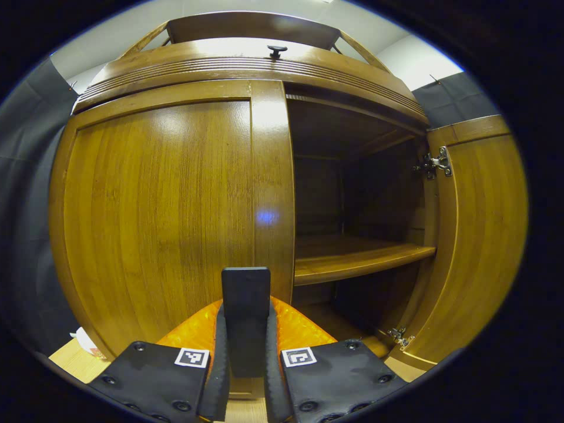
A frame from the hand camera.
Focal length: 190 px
Input: What distance is the shelf at [358, 259] from the camera at in mm? Reply in plain English.
Output: Roughly 237mm from the viewpoint.
Input: what depth is the point at [264, 137] at
(in mm) Reply in plain English.
Output: The camera is 155mm from the point at [264, 137].
Input: Which is the more faraway one, the point at [185, 289] or the point at [277, 131]? Reply in plain English.
Output: Looks like the point at [277, 131].
Input: I want the one farther from the camera, the point at [116, 176] or the point at [269, 73]. Reply in plain English.
Output: The farther one is the point at [269, 73].
